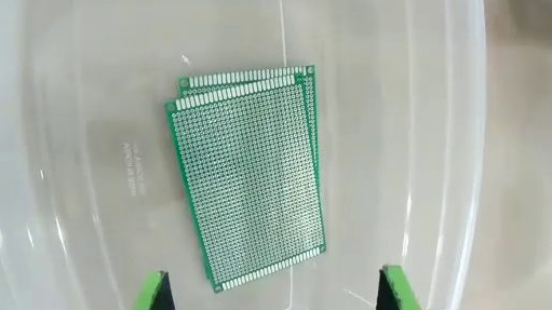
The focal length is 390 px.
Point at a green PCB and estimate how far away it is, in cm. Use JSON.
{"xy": [242, 135], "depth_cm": 21.8}
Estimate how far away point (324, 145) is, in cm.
24.1
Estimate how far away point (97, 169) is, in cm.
19.2
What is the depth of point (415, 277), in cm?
30.5
